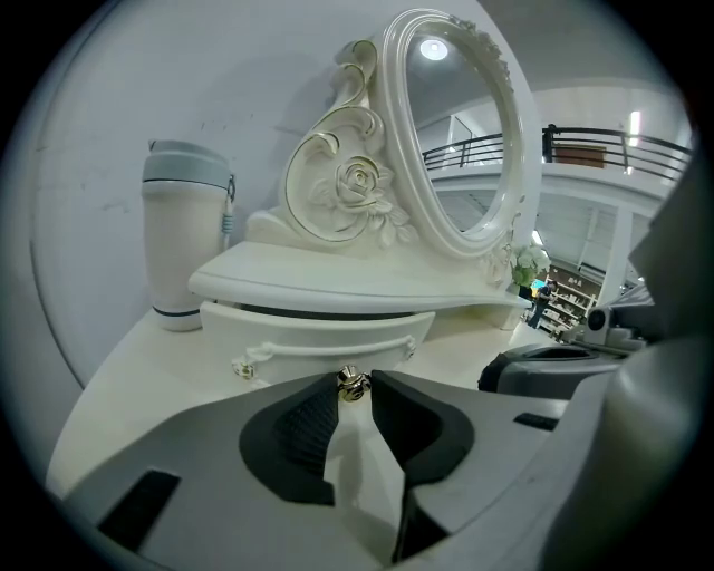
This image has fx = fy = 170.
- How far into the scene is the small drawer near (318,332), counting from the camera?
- ~10 centimeters
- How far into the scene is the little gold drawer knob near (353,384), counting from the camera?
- ~10 centimeters
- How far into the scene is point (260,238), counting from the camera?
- ~18 centimeters
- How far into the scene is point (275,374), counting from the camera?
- ~10 centimeters
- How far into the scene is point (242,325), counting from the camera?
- ~8 centimeters
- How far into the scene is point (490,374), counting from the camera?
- ~8 centimeters
